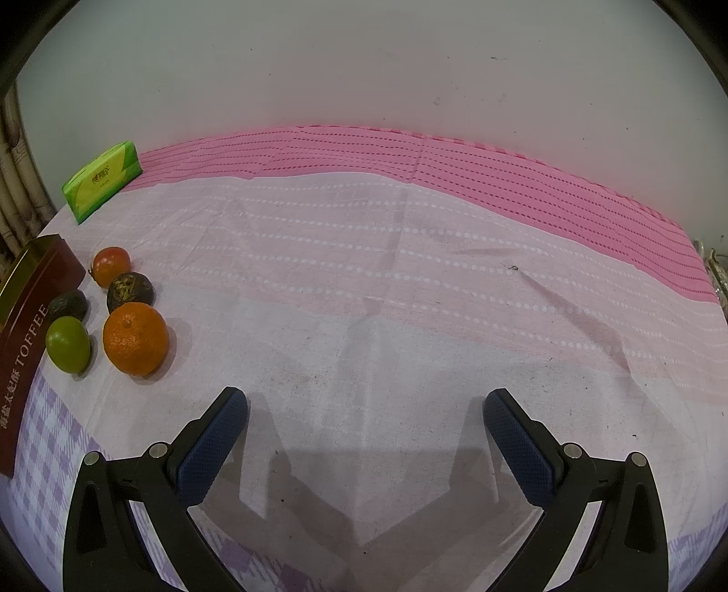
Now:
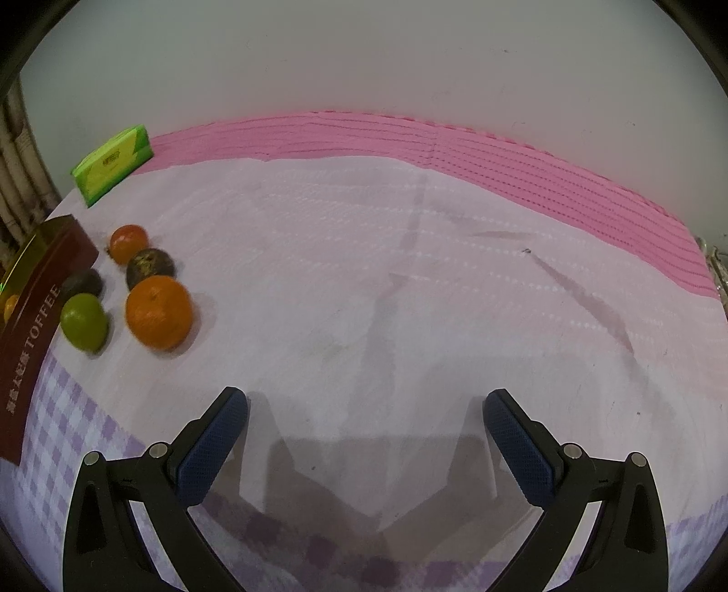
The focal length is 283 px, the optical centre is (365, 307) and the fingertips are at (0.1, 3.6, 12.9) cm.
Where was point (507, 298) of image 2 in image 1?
[491, 320]
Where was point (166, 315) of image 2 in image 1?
[141, 343]
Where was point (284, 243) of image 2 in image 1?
[262, 266]
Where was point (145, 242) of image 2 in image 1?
[127, 265]
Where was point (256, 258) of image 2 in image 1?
[232, 283]
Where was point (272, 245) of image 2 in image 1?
[250, 269]
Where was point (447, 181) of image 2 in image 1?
[429, 196]
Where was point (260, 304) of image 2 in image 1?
[234, 330]
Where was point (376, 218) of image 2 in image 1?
[355, 237]
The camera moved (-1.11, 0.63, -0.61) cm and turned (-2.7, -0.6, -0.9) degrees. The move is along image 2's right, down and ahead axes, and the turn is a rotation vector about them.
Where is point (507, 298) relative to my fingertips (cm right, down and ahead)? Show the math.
Same point in image 1: (491, 320)
Lens distortion: too large to triangulate
Depth ≈ 14.2 cm
Right of the camera ≈ 7.8 cm
Down from the camera ≈ -0.5 cm
From the fingertips = (right, down, depth) - fingertips = (7.8, -0.5, 14.2) - (0.1, 3.6, 12.9) = (7.7, -4.1, 1.3) cm
If I closed now, would that point be between the fingertips? no
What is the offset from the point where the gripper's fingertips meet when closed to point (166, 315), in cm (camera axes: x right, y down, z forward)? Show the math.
Same point in image 1: (141, 343)
Lens distortion: too large to triangulate
Depth ≈ 11.0 cm
Right of the camera ≈ -9.5 cm
Down from the camera ≈ 0.4 cm
From the fingertips = (right, down, depth) - fingertips = (-9.5, 0.4, 11.0) - (0.1, 3.6, 12.9) = (-9.6, -3.2, -1.9) cm
If I closed now, would that point be between the fingertips? no
